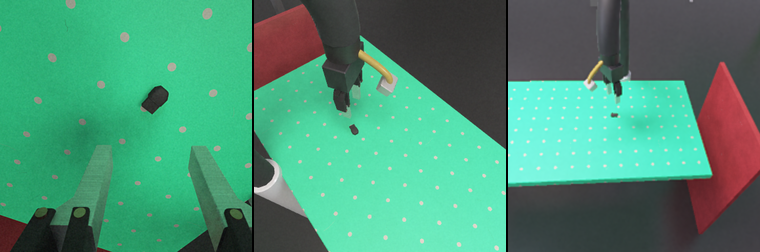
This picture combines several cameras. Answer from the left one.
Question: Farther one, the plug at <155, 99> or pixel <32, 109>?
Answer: Pixel <32, 109>.

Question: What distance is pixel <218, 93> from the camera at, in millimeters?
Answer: 220 mm.

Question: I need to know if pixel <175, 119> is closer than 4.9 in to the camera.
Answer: No.

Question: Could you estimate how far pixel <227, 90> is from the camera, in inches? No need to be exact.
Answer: 9 in.

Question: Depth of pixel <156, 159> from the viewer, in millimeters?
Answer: 279 mm.

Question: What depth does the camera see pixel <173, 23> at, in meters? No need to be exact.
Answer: 0.19 m.

